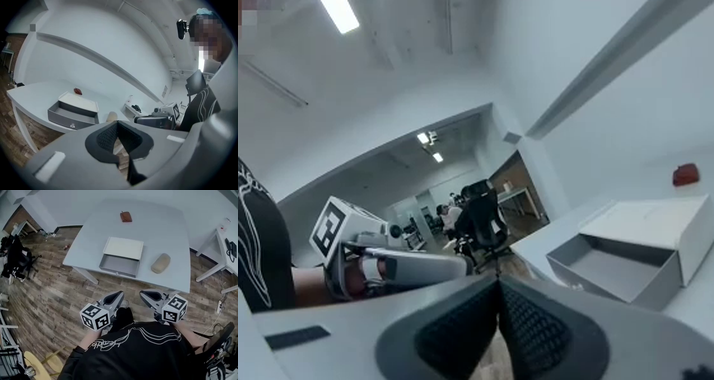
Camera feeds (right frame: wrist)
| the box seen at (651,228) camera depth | 24.0 cm. |
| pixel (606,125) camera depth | 120.1 cm. |
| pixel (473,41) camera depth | 231.7 cm. |
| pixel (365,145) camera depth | 230.6 cm. |
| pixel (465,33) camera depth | 212.9 cm. |
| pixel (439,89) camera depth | 238.4 cm. |
